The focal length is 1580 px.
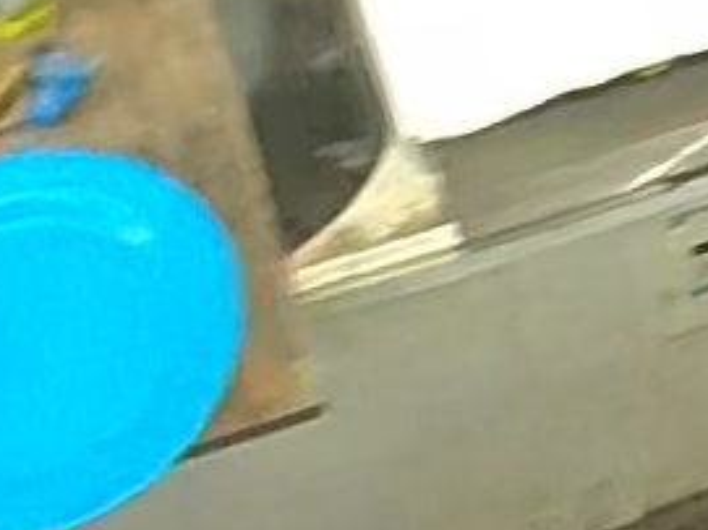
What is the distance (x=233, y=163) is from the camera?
1.010 metres

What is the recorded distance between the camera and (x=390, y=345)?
3.443 feet

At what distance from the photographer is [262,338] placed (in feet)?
3.010

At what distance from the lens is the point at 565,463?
4.267 ft

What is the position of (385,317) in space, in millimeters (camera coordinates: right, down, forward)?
(21, 33, 1017)

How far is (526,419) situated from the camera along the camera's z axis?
1.194m

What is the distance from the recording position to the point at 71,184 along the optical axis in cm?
97.5

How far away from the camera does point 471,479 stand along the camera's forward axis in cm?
126.8

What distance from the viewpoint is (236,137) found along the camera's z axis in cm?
101.4

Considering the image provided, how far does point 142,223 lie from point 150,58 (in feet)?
0.456

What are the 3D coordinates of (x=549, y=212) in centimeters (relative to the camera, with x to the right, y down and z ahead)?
(12.1, -3.2, 97.0)

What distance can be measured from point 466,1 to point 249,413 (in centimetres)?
34.2

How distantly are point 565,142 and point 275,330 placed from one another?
213 mm

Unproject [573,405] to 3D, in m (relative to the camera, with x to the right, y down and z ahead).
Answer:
(0.168, 0.108, 1.203)

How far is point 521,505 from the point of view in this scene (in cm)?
135.3

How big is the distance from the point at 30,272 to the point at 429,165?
246mm
